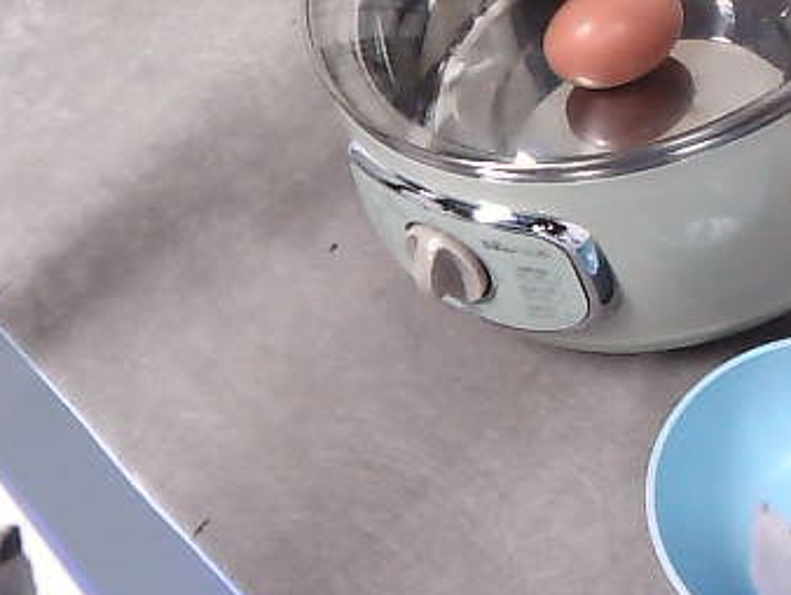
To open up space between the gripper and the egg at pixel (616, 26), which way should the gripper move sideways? Left
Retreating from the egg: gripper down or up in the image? Down
